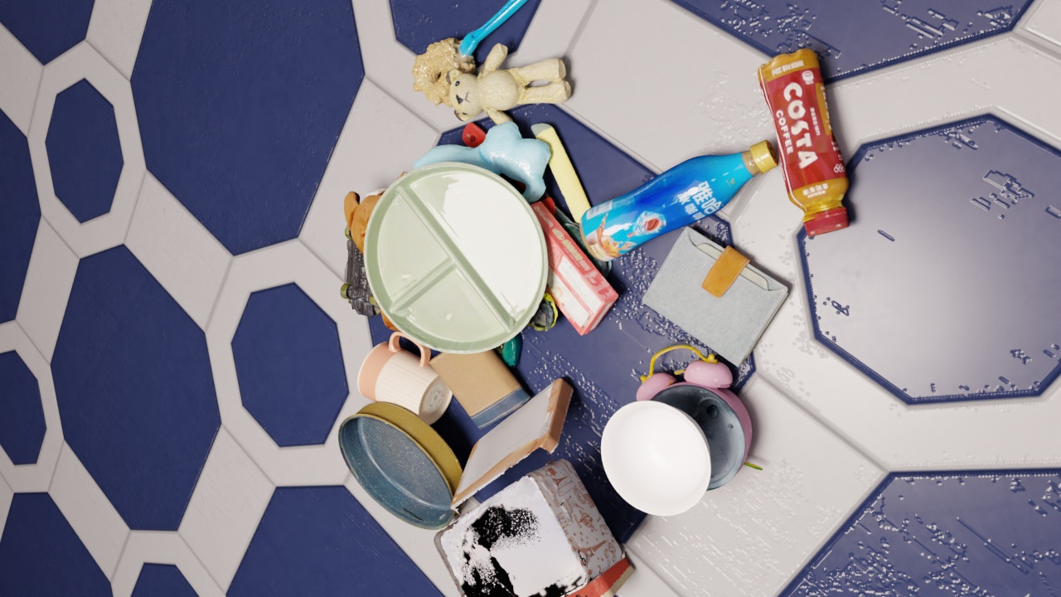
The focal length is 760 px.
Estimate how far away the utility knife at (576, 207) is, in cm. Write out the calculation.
Edges: (549, 124), (603, 274)
Real span across the line of sight ≈ 19.0 cm
Apparent span = √((603 − 549)² + (274 − 124)²) = 159 px
Distance from the camera = focal length × real span ÷ apparent span = 760 × 19.0 ÷ 159 = 90.8 cm
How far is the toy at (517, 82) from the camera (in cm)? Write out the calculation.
Edges: (448, 103), (565, 64)
Real span across the line of sight ≈ 14.8 cm
Apparent span = √((565 − 448)² + (103 − 64)²) = 123 px
Distance from the camera = focal length × real span ÷ apparent span = 760 × 14.8 ÷ 123 = 91.4 cm
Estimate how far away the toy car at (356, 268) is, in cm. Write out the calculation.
Edges: (345, 228), (371, 317)
Real span across the line of sight ≈ 13.1 cm
Apparent span = √((371 − 345)² + (317 − 228)²) = 93 px
Distance from the camera = focal length × real span ÷ apparent span = 760 × 13.1 ÷ 93 = 107.1 cm
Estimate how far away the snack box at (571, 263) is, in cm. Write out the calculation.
Edges: (531, 204), (612, 306)
Real span across the line of sight ≈ 15.4 cm
Apparent span = √((612 − 531)² + (306 − 204)²) = 130 px
Distance from the camera = focal length × real span ÷ apparent span = 760 × 15.4 ÷ 130 = 90.0 cm
